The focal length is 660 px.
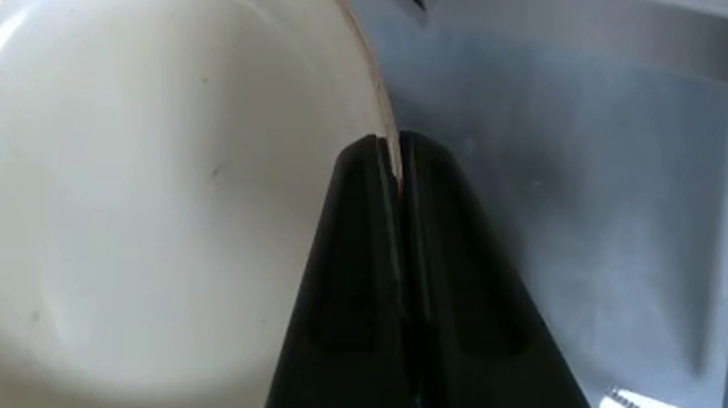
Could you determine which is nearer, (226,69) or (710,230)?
(226,69)

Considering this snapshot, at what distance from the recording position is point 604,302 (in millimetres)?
903

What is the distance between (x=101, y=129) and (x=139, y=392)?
0.233 ft

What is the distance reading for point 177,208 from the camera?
0.566 ft

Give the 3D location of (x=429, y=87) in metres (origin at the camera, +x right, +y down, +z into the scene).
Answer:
(0.090, -0.164, 0.920)

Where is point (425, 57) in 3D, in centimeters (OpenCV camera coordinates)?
(8.5, -20.6, 91.4)

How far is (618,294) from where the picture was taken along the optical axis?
0.896m

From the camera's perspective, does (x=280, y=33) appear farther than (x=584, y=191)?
No

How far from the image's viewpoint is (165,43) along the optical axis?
0.543 ft

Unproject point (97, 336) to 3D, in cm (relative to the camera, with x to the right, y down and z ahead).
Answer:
(-7.3, 3.6, 17.9)

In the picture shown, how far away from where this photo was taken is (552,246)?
91.0cm

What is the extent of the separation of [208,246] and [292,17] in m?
0.063

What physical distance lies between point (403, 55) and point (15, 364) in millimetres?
802

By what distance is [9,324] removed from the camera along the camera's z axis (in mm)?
178

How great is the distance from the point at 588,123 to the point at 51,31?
0.800 meters

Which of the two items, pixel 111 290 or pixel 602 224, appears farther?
pixel 602 224

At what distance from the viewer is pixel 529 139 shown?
89.6 cm

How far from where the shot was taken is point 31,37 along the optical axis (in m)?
0.170

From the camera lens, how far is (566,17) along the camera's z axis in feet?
2.258

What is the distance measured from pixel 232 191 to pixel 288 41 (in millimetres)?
41

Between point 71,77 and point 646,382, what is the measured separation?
2.978ft
